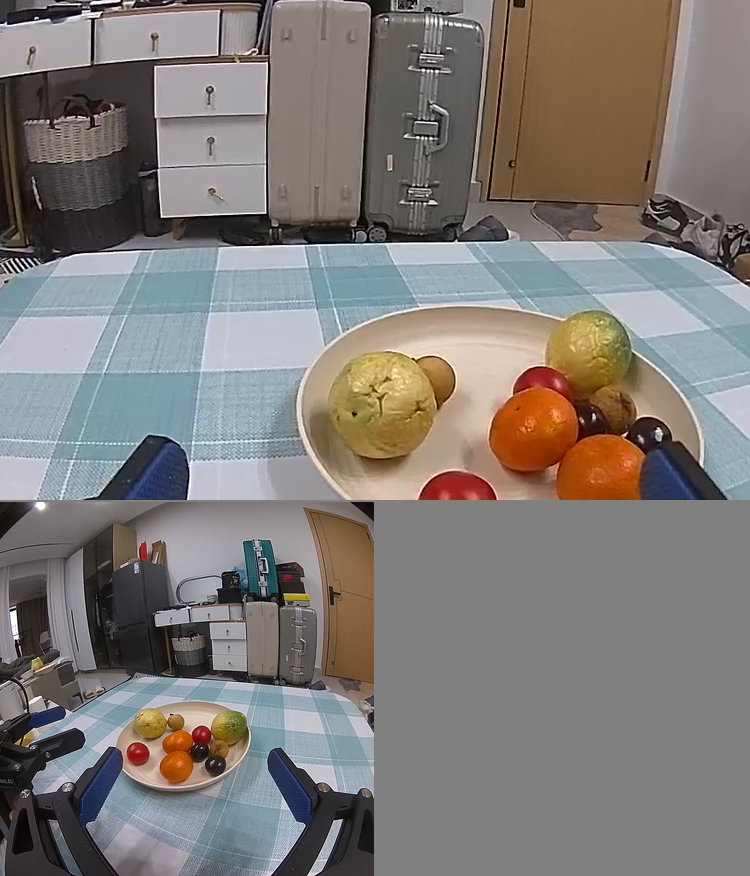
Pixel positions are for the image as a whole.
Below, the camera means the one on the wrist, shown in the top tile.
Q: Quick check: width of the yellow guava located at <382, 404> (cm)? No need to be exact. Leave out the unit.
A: 6
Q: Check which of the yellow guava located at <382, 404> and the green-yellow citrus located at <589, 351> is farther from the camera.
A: green-yellow citrus
